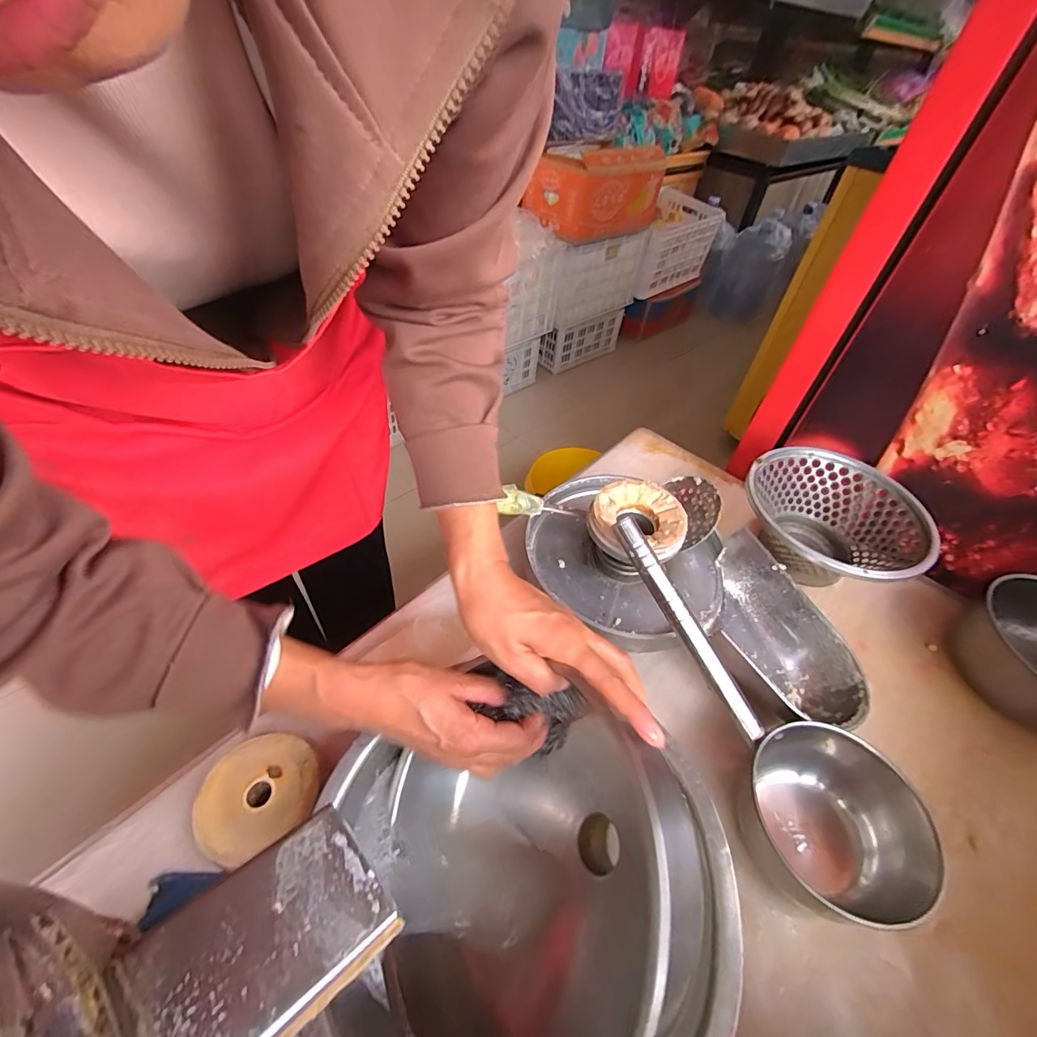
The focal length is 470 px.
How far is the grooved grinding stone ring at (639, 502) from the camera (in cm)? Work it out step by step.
Edges: (586, 520), (688, 520)
True span ≈ 11.5 cm
Apparent span = 688 − 586 = 102 px
Distance = focal length × true span ÷ apparent span = 470 × 11.5 ÷ 102 = 53.0 cm
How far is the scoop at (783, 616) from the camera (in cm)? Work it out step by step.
Edges: (717, 558), (862, 723)
True span ≈ 25.8 cm
Apparent span = √((862 − 717)² + (723 − 558)²) = 220 px
Distance = focal length × true span ÷ apparent span = 470 × 25.8 ÷ 220 = 55.1 cm
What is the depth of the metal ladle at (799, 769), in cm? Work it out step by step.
Edges: (616, 536), (943, 863)
True span ≈ 43.2 cm
Apparent span = √((943 − 616)² + (863 − 536)²) = 462 px
Distance = focal length × true span ÷ apparent span = 470 × 43.2 ÷ 462 = 43.9 cm
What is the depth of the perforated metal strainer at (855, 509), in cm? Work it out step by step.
Edges: (756, 516), (932, 516)
True span ≈ 23.9 cm
Apparent span = 932 − 756 = 176 px
Distance = focal length × true span ÷ apparent span = 470 × 23.9 ÷ 176 = 63.8 cm
